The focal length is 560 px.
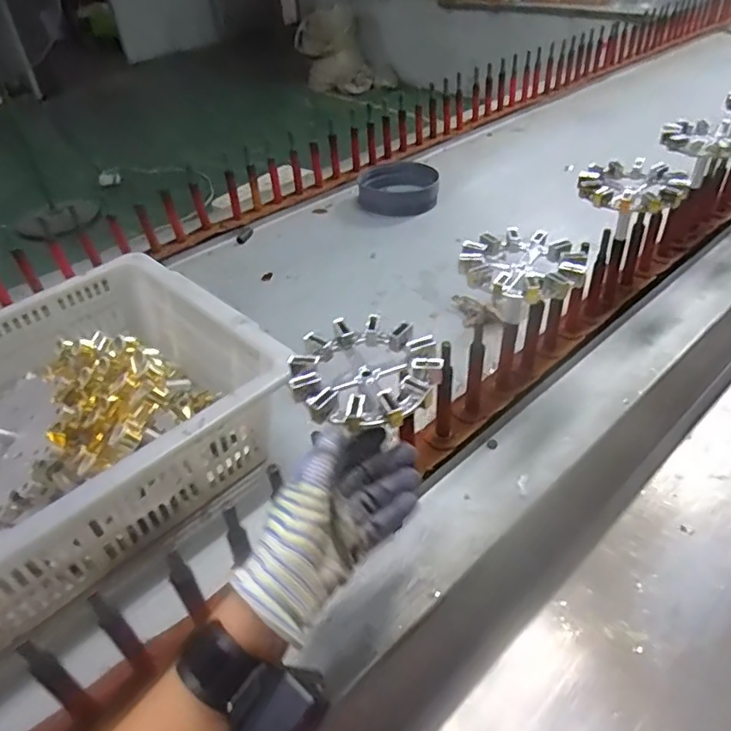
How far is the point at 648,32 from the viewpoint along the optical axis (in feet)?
5.580

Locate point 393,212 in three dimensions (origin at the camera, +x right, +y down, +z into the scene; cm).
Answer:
(5.5, -29.9, 110.7)

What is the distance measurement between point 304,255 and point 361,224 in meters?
0.144

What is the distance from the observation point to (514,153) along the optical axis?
4.127ft

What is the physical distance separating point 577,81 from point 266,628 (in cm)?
164.8

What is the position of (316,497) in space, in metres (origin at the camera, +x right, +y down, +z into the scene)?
(-0.033, 0.088, 0.376)

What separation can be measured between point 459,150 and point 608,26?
657 mm

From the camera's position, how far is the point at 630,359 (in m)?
0.728

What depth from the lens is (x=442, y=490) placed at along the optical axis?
1.988ft

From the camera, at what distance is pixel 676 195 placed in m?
0.655

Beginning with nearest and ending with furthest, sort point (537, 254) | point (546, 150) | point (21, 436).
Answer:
point (21, 436), point (537, 254), point (546, 150)

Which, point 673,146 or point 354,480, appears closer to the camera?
point 354,480

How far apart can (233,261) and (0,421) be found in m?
0.530

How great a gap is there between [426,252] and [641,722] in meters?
0.714

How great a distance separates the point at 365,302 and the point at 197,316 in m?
0.286

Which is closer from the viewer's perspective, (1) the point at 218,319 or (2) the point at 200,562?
(2) the point at 200,562

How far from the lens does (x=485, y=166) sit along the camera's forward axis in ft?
4.027

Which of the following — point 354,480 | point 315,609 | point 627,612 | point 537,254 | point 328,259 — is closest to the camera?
point 315,609

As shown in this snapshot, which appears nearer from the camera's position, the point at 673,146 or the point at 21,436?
the point at 21,436

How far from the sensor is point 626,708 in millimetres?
594

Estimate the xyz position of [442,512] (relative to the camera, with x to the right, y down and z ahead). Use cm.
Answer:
(8.0, 15.2, 58.5)

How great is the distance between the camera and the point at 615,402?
2.188ft

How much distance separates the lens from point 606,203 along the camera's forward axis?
681 mm
